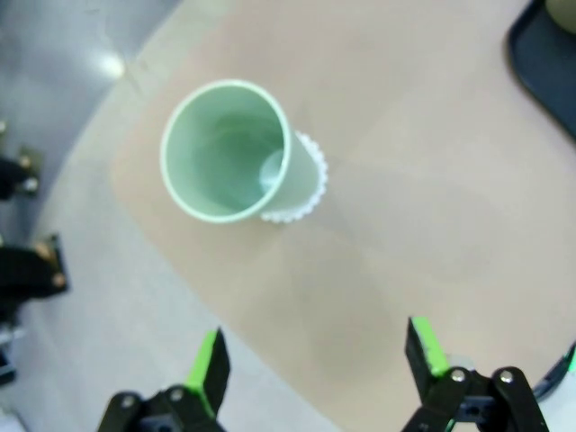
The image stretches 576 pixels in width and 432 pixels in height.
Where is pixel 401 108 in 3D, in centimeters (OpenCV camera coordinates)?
(11.7, -11.6, 31.2)

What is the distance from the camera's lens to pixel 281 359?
0.35m

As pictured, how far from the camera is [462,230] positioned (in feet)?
0.98

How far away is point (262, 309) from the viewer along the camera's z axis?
35.5 cm

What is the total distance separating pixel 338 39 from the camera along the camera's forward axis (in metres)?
0.33

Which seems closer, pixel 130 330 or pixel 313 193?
pixel 313 193

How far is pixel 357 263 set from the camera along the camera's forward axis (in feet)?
1.07

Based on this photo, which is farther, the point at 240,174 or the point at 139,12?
the point at 139,12

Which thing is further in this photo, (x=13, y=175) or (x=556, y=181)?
(x=13, y=175)

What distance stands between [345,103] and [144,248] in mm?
1325

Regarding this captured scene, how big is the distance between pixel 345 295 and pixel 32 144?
2.28 m

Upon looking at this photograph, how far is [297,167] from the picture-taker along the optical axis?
0.21 metres

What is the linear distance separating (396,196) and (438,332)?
5.94 inches

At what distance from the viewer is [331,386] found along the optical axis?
33.8 centimetres

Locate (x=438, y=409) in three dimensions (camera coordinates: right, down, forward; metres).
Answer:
(0.044, 0.055, 0.077)

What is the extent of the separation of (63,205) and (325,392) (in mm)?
1857

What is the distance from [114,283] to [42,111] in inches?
50.26

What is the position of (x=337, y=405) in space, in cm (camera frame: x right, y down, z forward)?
(5.6, 21.4, 33.6)

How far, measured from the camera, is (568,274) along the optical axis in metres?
0.27

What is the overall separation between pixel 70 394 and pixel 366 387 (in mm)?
2214

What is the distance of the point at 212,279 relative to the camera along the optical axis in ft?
1.21
